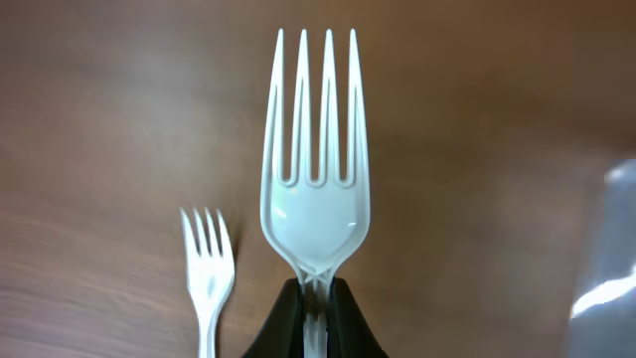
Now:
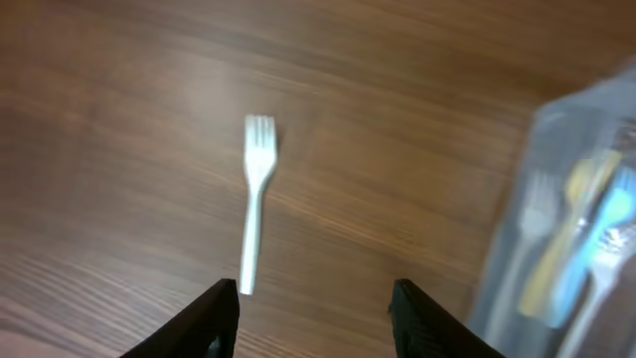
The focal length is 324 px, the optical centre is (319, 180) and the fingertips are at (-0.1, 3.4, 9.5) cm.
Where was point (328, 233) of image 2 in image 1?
out of view
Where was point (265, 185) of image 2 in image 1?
[221, 309]
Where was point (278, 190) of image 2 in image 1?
[240, 314]
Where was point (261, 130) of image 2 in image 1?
[204, 234]
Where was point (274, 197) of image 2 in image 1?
[233, 324]
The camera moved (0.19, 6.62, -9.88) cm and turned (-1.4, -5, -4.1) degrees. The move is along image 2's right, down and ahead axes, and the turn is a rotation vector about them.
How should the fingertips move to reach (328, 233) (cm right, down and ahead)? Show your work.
In image 1: out of view, so can't triangulate
Depth ≈ 30.3 cm
Right of the camera = (x - centre x) × depth / focal length = (328 - 319) × 30.3 / 324 = 0.8 cm
Down from the camera = (y - centre y) × depth / focal length = (233 - 180) × 30.3 / 324 = 5.0 cm
Offset = (right, down, depth) - fingertips = (0.8, 5.0, 30.3) - (-0.1, 3.4, 9.5) = (0.9, 1.6, 20.8) cm
Would the fingertips close on that exact spot? no
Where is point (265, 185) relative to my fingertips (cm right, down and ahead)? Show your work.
In image 1: (221, 309)
Lens distortion: small
With the camera's turn undone = (221, 309) rotated by (1.4, 5, 4.1) degrees = (244, 291)
Shift in y = 291 - 185 = 106 px
Pixels from centre = 291 - 180 = 111 px
Depth = (focal length × move down - pixels from centre × move ahead) / shift = (324 × 6.62 - 111 × (-9.88)) / 106 = (2144.88 - (-1096.68)) / 106 = 3241.56 / 106 = 30.6 cm
Right of the camera = (x - centre x) × depth / focal length = (265 - 319) × 30.6 / 324 = -5.1 cm
Down from the camera = (y - centre y) × depth / focal length = (185 - 180) × 30.6 / 324 = 0.5 cm
Offset = (right, down, depth) - fingertips = (-5.1, 0.5, 30.6) - (-0.1, 3.4, 9.5) = (-5.0, -2.9, 21.1) cm
Would the fingertips close on that exact spot? no
